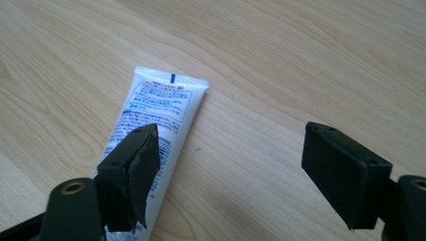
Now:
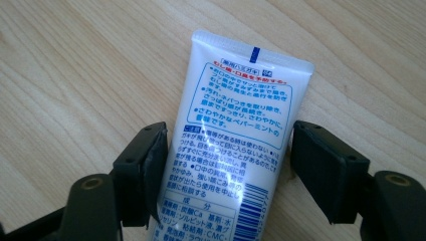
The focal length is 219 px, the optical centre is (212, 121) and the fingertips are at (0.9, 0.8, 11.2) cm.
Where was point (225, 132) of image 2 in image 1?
[145, 112]
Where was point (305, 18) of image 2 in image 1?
[207, 60]
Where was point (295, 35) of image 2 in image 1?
[201, 69]
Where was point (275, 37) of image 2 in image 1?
[188, 70]
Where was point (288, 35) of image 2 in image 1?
[197, 69]
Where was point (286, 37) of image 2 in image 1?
[195, 70]
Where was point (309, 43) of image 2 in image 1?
[209, 73]
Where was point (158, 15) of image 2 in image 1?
[116, 61]
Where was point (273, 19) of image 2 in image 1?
[187, 61]
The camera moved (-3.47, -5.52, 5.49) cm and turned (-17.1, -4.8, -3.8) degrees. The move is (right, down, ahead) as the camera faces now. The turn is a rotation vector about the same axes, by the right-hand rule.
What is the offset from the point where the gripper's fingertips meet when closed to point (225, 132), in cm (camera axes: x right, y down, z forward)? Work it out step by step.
Match in image 1: (145, 112)
Lens distortion: small
Corrected for the turn = (145, 112) rotated by (17.1, 4.8, 3.8) degrees = (164, 41)
Shift in y = 41 - 132 = -91 px
Pixels from centre = 41 - 121 = -80 px
Depth = (focal length × move down - pixels from centre × move ahead) / shift = (219 × (-5.52) - (-80) × 5.49) / (-91) = (-1208.88 - (-439.2)) / (-91) = -769.68 / (-91) = 8.5 cm
Right of the camera = (x - centre x) × depth / focal length = (225 - 212) × 8.5 / 219 = 0.5 cm
Down from the camera = (y - centre y) × depth / focal length = (132 - 121) × 8.5 / 219 = 0.4 cm
Offset = (right, down, depth) - fingertips = (0.5, 0.4, 8.5) - (0.9, 0.8, 11.2) = (-0.4, -0.4, -2.7) cm
Between the fingers? maybe
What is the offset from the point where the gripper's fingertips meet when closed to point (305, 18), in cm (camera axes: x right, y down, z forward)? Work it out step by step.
Match in image 1: (207, 60)
Lens distortion: small
Corrected for the turn = (207, 60) rotated by (17.1, 4.8, 3.8) degrees = (233, -19)
Shift in x = 233 - 305 = -72 px
Pixels from centre = 233 - 212 = 21 px
Depth = (focal length × move right - pixels from centre × move ahead) / shift = (219 × (-3.47) - 21 × 5.49) / (-72) = (-759.93 - 115.29) / (-72) = -875.22 / (-72) = 12.2 cm
Right of the camera = (x - centre x) × depth / focal length = (305 - 212) × 12.2 / 219 = 5.2 cm
Down from the camera = (y - centre y) × depth / focal length = (18 - 121) × 12.2 / 219 = -5.7 cm
Offset = (right, down, depth) - fingertips = (5.2, -5.7, 12.2) - (0.9, 0.8, 11.2) = (4.3, -6.5, 1.0) cm
Between the fingers? no
